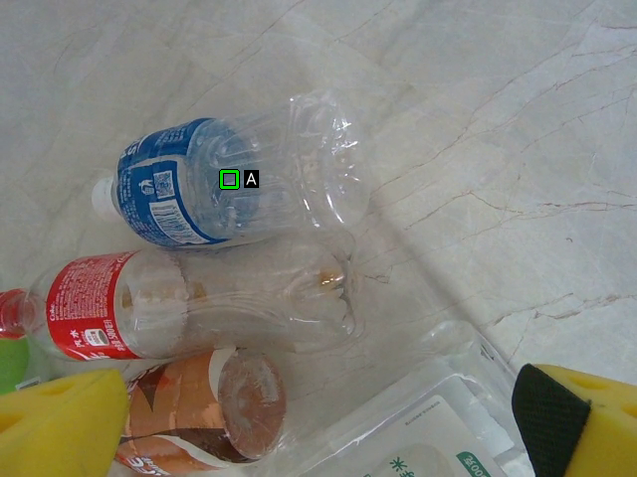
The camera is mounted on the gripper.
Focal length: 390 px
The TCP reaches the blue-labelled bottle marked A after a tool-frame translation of 4 centimeters to the left, 2 centimeters up and 10 centimeters forward.
